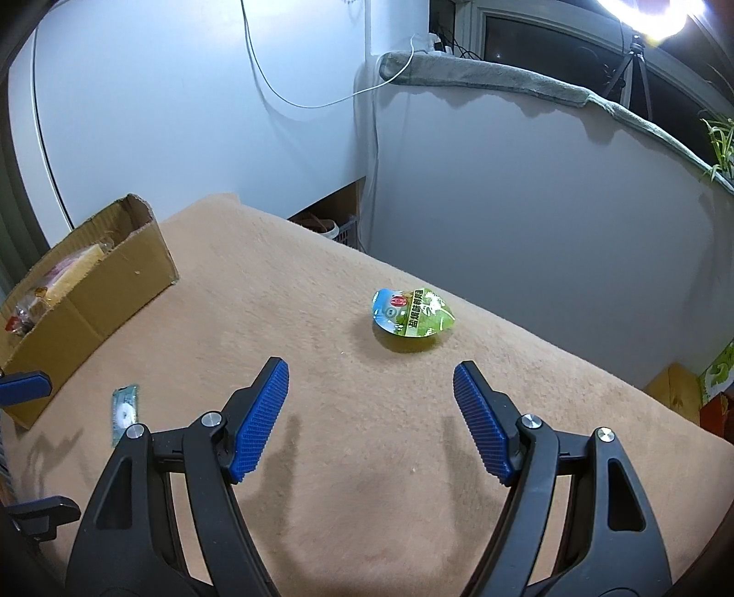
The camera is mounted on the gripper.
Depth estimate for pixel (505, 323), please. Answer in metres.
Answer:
Approx. 0.189 metres
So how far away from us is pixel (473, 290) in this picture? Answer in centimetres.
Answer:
Approx. 68.2 centimetres
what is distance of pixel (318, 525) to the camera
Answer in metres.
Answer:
Approx. 0.100 metres
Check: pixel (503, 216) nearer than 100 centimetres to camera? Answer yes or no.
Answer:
Yes
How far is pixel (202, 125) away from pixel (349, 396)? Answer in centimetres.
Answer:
Approx. 41.1 centimetres
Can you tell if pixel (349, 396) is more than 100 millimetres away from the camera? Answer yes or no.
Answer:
Yes
